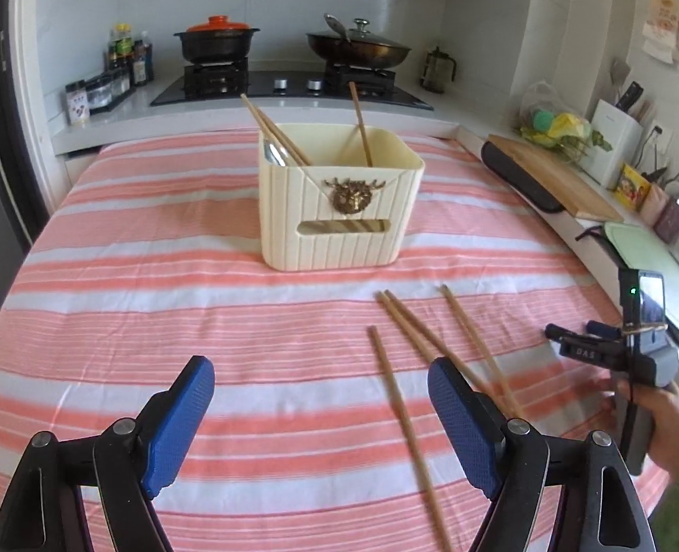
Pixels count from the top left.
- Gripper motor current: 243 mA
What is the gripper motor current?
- 243 mA
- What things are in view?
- A cream box, chopsticks, a striped cloth, a pot, a pan, a stove, bottles and jars, a cutting board, a hand and gripper devices.
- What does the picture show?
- A gripper faces a cloth-covered table in a kitchen, with loose chopsticks and a cream utensil box on it, while a hand holds another gripper device at the right.
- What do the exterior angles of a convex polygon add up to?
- Taken one per vertex, they add up to 360 degrees.
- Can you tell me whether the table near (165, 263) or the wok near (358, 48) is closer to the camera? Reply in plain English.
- Checking the table near (165, 263) against the wok near (358, 48), the one with less depth is the table.
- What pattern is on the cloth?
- It has pink, coral and white stripes.
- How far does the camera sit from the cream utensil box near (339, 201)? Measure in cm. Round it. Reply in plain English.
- The image puts the cream utensil box near (339, 201) at a depth of 29 cm.
